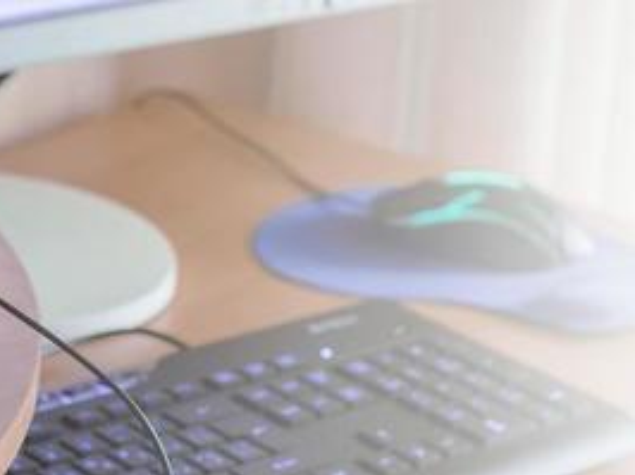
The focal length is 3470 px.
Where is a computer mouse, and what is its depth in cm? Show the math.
Location: (483, 223)
Endpoints: (371, 206), (593, 242)
Size in the image = sqrt((593 - 371)**2 + (242 - 206)**2) = 225 px
Actual size ~ 12.2 cm
Distance from the camera = focal length * actual size / size in the image = 3470 * 12.2 / 225 = 188.2 cm
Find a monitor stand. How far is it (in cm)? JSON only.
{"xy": [37, 218], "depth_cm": 189.0}
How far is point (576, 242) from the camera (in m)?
1.893
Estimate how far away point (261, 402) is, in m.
1.661
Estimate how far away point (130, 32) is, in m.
1.766
